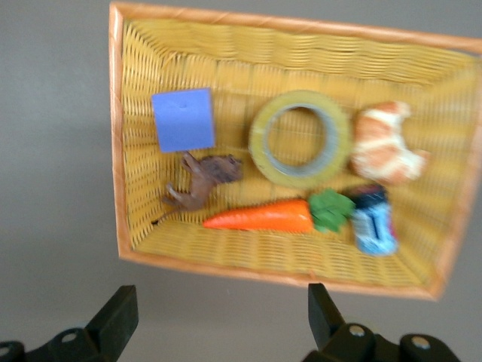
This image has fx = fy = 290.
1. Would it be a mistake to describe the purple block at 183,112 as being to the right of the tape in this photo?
yes
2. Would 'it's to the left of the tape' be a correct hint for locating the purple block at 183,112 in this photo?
yes
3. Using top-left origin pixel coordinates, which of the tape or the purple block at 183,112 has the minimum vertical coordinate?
the purple block
